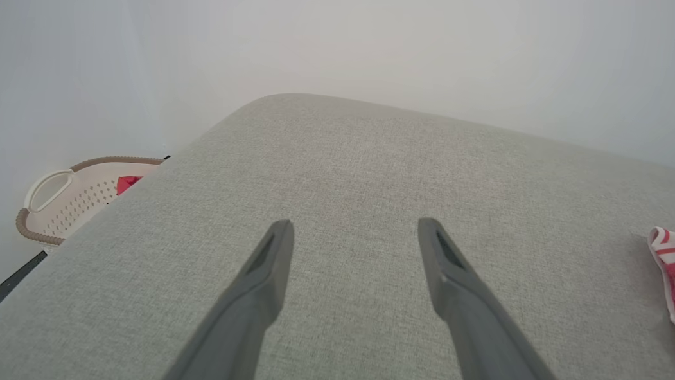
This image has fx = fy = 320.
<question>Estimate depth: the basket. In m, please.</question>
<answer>0.686</answer>
